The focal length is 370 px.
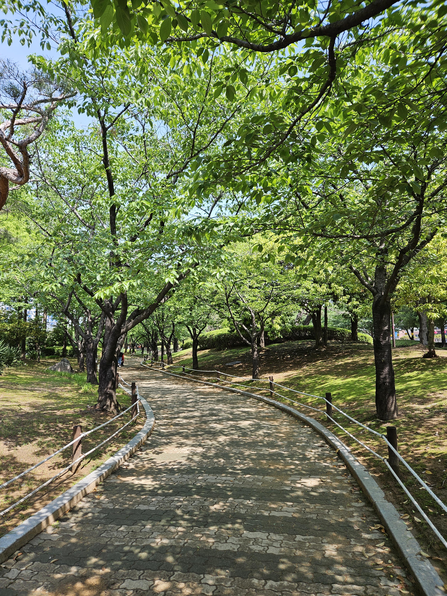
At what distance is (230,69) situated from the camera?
4941 mm

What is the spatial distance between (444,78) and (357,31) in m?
1.48

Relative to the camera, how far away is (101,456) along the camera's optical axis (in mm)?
8438

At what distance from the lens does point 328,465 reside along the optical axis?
8.02 m

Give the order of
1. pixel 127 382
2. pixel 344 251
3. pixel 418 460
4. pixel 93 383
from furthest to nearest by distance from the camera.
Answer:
pixel 127 382
pixel 93 383
pixel 344 251
pixel 418 460

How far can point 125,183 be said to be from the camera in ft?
43.0

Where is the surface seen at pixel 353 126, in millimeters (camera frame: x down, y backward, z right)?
(-1851, -3973, 1405)

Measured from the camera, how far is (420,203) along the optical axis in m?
5.78

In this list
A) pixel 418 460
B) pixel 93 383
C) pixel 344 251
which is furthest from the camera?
pixel 93 383

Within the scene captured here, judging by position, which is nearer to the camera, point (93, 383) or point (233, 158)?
point (233, 158)

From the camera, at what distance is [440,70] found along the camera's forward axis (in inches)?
165

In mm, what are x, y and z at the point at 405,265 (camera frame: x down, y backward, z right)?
(-943, -10641, 5263)

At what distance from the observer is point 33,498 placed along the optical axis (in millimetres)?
6098

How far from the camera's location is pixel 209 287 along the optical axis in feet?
52.6

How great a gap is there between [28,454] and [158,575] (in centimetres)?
513

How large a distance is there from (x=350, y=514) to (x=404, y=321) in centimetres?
4068

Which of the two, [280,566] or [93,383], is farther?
[93,383]

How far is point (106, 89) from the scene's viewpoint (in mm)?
9742

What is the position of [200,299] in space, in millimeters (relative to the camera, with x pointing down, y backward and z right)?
(120, -23812, -1457)

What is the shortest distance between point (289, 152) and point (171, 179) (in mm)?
7074

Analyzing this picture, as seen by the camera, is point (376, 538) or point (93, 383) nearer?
point (376, 538)

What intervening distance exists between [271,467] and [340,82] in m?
7.27

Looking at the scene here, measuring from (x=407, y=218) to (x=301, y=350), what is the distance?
2156 centimetres
